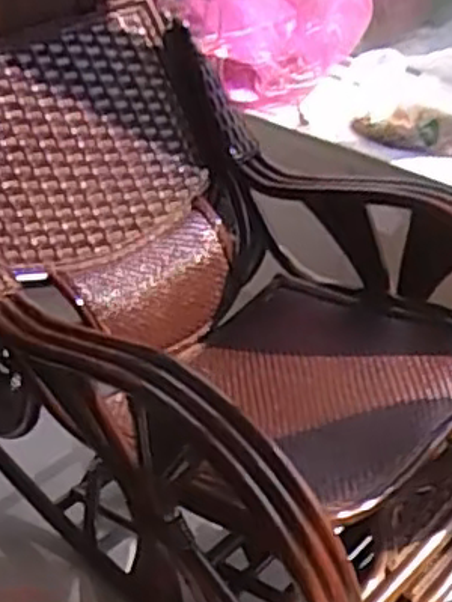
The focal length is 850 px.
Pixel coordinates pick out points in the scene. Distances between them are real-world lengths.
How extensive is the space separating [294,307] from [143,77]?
44.1cm

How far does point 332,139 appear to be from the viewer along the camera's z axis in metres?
1.60

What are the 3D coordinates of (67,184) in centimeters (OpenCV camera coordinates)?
(-23.5, -16.9, 130.5)

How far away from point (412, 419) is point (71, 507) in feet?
2.17

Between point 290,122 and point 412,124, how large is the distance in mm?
236

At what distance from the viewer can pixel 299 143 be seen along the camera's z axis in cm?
162.1

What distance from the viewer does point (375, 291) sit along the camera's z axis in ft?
4.67

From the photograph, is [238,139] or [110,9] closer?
[110,9]

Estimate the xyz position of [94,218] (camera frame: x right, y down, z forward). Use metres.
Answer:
(-0.201, -0.122, 1.339)

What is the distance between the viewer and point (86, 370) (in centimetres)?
103.9

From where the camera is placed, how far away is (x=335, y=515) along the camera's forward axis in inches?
41.20

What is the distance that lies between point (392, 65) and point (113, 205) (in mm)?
616

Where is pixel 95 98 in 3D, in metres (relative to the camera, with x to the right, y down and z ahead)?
(-0.192, -0.295, 1.320)

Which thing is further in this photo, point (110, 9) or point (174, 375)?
point (110, 9)

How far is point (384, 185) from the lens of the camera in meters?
1.32

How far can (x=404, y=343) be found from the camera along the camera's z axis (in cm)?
134.0

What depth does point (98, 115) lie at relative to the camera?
132.9cm

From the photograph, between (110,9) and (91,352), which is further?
(110,9)

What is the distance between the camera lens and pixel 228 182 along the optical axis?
1453 millimetres

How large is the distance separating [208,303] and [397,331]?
11.99 inches

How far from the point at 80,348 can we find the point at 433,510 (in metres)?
0.55

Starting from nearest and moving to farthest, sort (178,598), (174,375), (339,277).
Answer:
(174,375), (178,598), (339,277)

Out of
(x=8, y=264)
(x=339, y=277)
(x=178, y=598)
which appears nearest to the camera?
(x=8, y=264)
